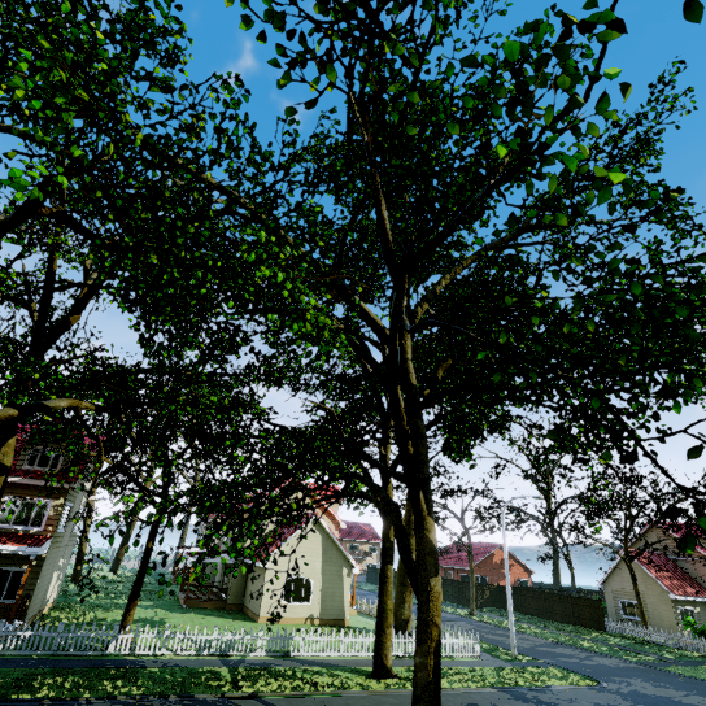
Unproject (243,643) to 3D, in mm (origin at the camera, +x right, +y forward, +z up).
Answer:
(-5362, 19893, -14022)

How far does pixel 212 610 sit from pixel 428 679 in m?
25.1

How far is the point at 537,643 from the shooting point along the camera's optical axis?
29.3 metres

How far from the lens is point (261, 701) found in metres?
13.5

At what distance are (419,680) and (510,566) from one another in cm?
5815

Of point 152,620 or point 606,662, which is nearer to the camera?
point 152,620

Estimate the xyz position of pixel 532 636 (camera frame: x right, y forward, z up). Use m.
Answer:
(13.39, 31.95, -21.31)

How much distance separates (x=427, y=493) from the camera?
10452 mm

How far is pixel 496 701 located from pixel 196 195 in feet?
65.4

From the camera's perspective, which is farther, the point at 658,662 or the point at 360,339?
the point at 658,662

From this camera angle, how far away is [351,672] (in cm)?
1735

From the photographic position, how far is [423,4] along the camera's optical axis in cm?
409

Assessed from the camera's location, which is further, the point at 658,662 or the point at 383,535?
the point at 658,662

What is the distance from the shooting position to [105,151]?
7.09m

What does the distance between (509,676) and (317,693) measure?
9821 millimetres

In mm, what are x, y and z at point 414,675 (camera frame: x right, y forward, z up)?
(1237, 8620, -6624)

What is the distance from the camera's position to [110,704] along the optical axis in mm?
12059

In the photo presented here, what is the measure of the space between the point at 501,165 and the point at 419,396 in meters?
7.90

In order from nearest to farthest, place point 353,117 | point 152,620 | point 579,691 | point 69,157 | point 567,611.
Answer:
1. point 353,117
2. point 69,157
3. point 579,691
4. point 152,620
5. point 567,611

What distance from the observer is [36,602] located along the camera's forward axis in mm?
19449

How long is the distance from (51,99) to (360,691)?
19.4m

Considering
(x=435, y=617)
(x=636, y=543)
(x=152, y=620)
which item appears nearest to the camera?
(x=435, y=617)

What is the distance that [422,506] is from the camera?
9982mm
